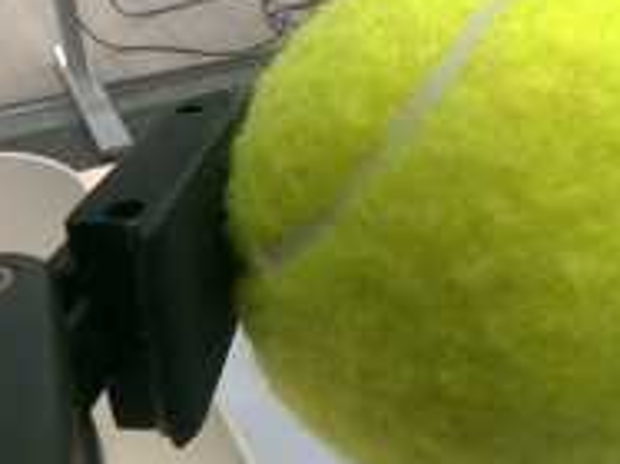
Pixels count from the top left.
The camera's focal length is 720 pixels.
Q: I need the depth offset of the point at column 266, row 1 relative to the yellow tennis ball at column 515, row 227, please.
A) 8 feet B) 12 feet
A: A
Q: I need the depth offset of the point at column 77, row 41 relative to the point at column 223, row 419, please.
A) 6 feet B) 3 feet C) 1 foot D) 2 feet
A: A
Q: Quick one: depth of the point at column 107, row 71?
A) 3 feet B) 7 feet C) 11 feet D) 4 feet
A: B
Q: Less than 10 feet between the lens and the point at column 127, row 74?
A) Yes B) No
A: A
Q: how far away is the point at column 286, row 4 from the camera in this shot
A) 8 feet B) 4 feet
A: A
Q: Could you work out the distance between the point at column 77, row 41 and the point at column 1, row 67? Round it.
A: 1 foot
Q: the depth at the point at column 1, row 67?
A) 4 feet B) 7 feet
A: B
